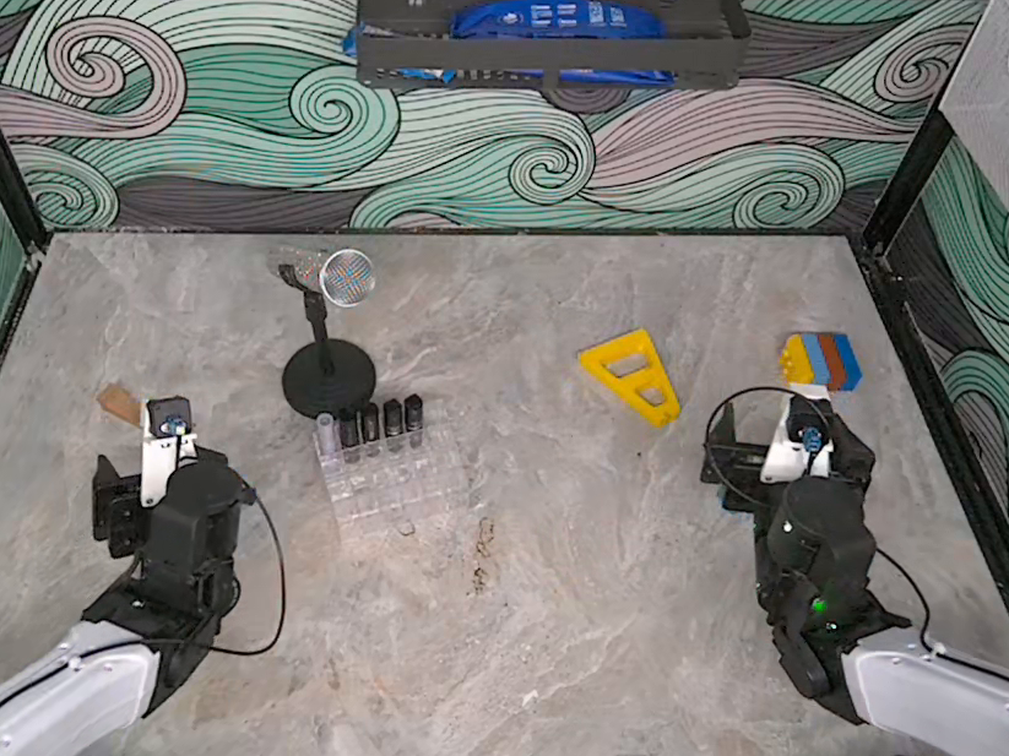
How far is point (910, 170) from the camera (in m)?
1.174
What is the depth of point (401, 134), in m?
1.167
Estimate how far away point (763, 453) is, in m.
0.762
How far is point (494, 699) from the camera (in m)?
0.841
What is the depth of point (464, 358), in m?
1.108
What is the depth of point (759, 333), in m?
1.131
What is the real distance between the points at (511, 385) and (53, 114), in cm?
67.6
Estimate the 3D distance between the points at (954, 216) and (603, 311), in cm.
45.3
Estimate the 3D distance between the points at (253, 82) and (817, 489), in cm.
78.7
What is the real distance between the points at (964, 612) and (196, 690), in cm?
76.5
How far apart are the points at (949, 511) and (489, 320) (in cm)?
55.7
